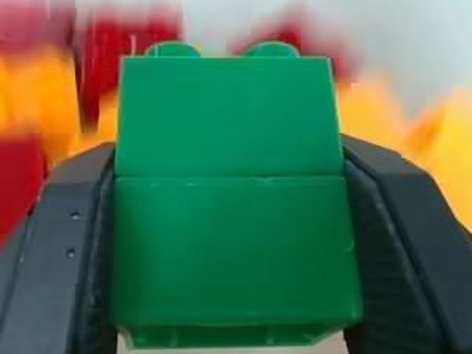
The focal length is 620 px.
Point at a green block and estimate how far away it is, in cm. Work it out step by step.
Position in the image: (231, 193)
Edges: (235, 180), (237, 346)
Span in the image = √((237 − 235)² + (346 − 180)²) = 166 px
True span ≈ 2.3 cm
Distance = focal length × true span ÷ span in the image = 620 × 2.3 ÷ 166 = 8.6 cm
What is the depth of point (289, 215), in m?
0.08
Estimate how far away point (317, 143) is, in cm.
8.7
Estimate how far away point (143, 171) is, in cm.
8.4
